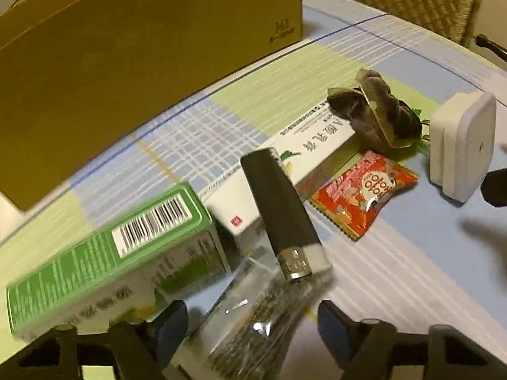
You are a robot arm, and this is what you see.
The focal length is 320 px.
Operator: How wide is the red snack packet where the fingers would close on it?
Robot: It's about 33mm across.
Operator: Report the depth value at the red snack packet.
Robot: It's roughly 189mm from the lens.
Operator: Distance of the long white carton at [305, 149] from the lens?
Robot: It's roughly 196mm from the lens.
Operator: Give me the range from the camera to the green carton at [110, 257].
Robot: About 135mm.
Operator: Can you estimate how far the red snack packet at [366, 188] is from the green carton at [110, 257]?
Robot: Just about 149mm.
